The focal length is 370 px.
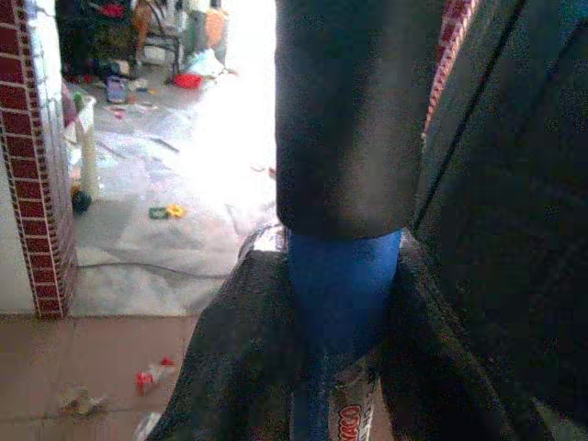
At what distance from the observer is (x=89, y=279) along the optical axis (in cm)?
102.1

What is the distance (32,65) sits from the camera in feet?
2.057

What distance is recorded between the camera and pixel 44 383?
0.787 metres

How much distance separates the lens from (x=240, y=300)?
0.196 feet

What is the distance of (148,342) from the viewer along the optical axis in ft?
2.958

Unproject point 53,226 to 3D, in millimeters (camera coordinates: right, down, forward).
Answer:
(-512, 19, 789)

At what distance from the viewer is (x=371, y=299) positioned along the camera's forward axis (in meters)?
0.067

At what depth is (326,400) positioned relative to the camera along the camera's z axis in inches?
3.10

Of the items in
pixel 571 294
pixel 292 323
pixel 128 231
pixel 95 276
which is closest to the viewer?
pixel 292 323

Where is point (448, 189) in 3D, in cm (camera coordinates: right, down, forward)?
(39.7, -7.1, 95.5)

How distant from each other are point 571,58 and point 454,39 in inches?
9.00

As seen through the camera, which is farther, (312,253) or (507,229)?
(507,229)

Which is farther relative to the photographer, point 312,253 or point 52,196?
point 52,196

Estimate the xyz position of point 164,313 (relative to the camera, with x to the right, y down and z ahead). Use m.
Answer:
(-0.342, 0.255, 0.983)

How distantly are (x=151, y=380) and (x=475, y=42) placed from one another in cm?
102.5

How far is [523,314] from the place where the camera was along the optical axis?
0.949m

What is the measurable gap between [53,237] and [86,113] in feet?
1.580

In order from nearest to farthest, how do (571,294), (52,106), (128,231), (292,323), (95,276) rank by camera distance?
(292,323), (52,106), (571,294), (95,276), (128,231)

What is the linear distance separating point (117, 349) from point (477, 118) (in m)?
1.007

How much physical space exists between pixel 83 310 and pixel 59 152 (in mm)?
402

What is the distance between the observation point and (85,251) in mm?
1107

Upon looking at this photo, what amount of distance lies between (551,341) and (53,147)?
1.236 m

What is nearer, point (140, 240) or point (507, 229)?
point (507, 229)
